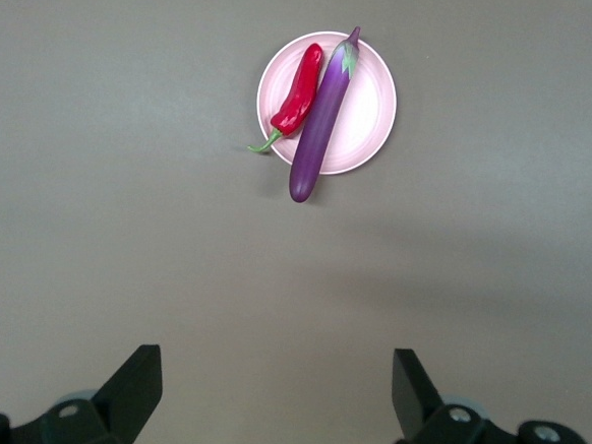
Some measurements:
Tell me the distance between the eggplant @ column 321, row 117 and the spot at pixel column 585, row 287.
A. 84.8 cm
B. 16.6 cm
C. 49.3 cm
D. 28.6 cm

C

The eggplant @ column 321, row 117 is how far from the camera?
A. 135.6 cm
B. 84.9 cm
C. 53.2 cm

C

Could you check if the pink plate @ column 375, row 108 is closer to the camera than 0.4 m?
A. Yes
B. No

B

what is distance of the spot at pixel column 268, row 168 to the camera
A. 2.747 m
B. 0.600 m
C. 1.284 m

B

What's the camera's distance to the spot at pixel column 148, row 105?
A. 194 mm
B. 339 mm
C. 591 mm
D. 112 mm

C

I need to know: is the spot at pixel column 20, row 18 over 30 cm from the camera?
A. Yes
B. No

A

